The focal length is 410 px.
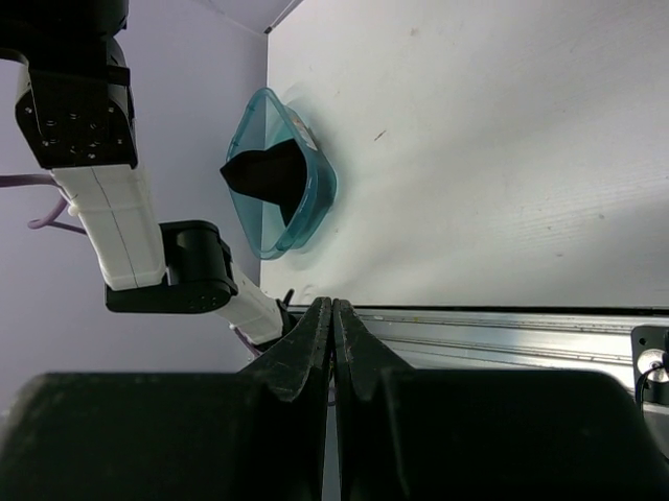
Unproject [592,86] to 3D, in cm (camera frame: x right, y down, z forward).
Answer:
(28.1, -17.7, 44.0)

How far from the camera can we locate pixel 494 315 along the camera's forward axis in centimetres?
50.5

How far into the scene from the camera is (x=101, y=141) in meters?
0.260

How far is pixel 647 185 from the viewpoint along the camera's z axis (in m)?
0.393

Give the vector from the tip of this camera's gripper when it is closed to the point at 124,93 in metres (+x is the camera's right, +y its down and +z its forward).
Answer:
(-0.128, -0.117, 0.109)

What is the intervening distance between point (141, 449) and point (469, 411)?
2.5cm

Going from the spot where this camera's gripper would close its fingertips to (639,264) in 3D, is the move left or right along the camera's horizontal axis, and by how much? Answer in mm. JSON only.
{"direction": "right", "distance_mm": 299}

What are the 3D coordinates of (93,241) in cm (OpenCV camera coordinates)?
(-20.2, -0.6, 34.5)

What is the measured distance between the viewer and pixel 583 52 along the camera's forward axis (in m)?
0.450

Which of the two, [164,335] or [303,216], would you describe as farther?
[164,335]

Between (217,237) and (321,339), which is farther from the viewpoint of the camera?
(217,237)

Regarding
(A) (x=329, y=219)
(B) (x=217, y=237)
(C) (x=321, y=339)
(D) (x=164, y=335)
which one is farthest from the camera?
(D) (x=164, y=335)

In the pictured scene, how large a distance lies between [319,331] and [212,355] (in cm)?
91.0

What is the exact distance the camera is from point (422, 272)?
60.0 cm

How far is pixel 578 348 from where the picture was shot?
42.8 centimetres

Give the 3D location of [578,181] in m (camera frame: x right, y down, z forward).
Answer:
(0.267, -0.074, 0.442)

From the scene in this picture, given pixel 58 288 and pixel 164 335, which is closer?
pixel 58 288

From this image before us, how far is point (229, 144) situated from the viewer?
40.64 inches

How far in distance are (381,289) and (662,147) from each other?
15.70 inches

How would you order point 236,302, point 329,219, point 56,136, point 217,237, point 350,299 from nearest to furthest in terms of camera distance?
point 56,136, point 217,237, point 236,302, point 350,299, point 329,219

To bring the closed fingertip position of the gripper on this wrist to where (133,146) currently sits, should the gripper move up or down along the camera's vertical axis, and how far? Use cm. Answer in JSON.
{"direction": "up", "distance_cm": 8.7}

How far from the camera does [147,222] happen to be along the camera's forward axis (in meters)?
0.350

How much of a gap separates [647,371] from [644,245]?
11.7cm

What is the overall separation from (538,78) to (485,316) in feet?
0.970

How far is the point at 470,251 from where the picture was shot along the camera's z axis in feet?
1.770

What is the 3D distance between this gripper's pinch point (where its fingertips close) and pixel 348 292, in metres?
0.581

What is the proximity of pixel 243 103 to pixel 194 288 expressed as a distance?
30.25 inches
